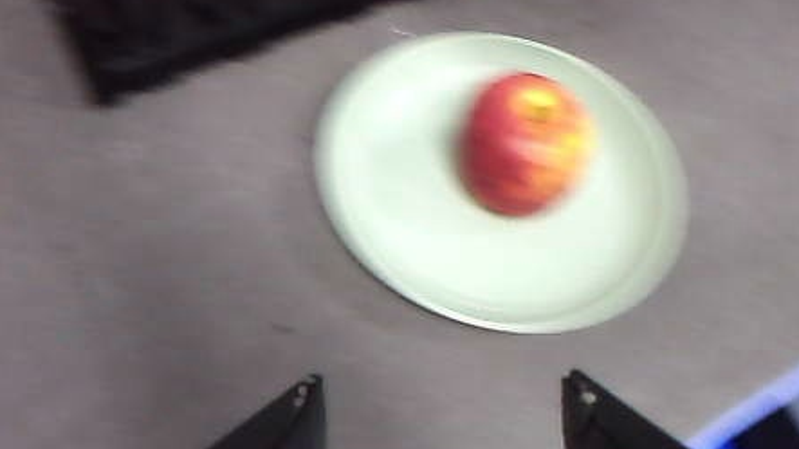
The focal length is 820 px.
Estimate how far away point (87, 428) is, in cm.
39.4
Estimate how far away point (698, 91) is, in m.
0.544
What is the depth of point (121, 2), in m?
0.496
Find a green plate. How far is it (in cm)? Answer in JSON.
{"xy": [561, 269], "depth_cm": 45.6}
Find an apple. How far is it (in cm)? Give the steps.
Position in the image: (529, 136)
Edges: (492, 210), (556, 81)
Span in the image = √((556 − 492)² + (210 − 81)²) = 144 px
Physical span ≈ 7.9 cm
Distance = focal length × physical span ÷ span in the image = 820 × 7.9 ÷ 144 = 45.0 cm
